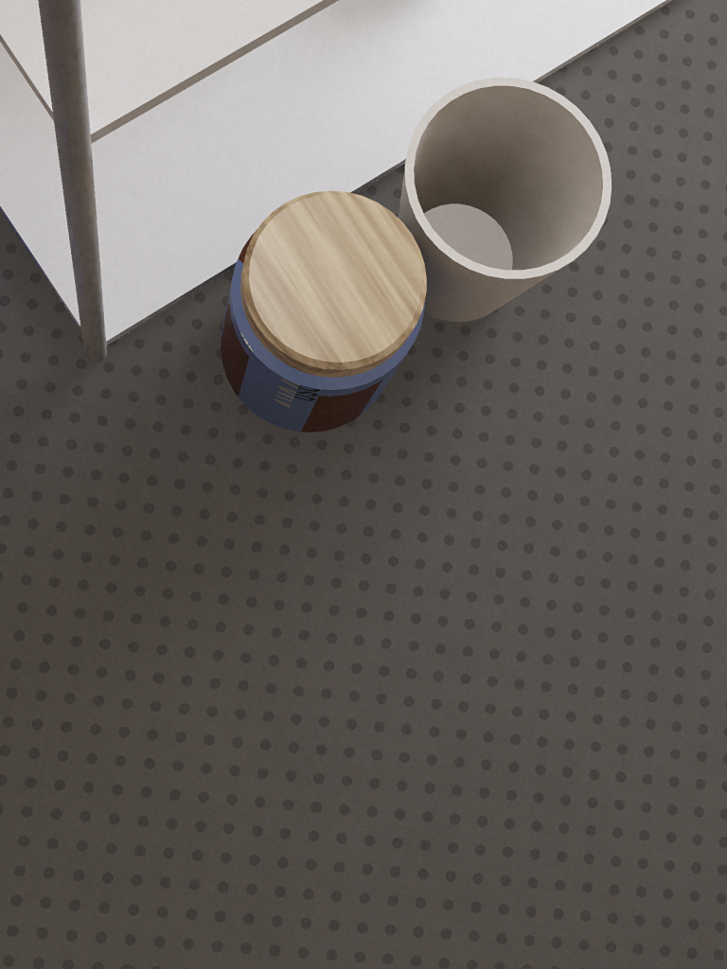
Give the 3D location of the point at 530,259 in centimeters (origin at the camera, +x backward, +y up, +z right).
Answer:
(-62.6, 8.6, 6.4)

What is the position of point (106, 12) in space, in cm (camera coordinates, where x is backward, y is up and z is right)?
(-42.0, 12.1, -6.6)

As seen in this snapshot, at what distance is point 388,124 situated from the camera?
0.65 m

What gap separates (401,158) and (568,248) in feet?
0.34

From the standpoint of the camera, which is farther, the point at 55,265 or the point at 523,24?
the point at 523,24

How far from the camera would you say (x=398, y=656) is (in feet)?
2.04

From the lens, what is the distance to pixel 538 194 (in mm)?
613

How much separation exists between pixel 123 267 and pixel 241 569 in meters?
0.12

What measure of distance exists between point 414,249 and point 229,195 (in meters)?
0.12

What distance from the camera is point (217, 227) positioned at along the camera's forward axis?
2.074 ft

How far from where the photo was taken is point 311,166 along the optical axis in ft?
2.10

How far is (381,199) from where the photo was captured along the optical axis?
0.65 metres

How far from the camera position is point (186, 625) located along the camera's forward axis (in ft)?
2.01

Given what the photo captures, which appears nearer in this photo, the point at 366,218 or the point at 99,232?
the point at 366,218

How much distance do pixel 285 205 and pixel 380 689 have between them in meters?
0.19

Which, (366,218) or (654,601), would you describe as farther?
(654,601)

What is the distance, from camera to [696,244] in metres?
0.67
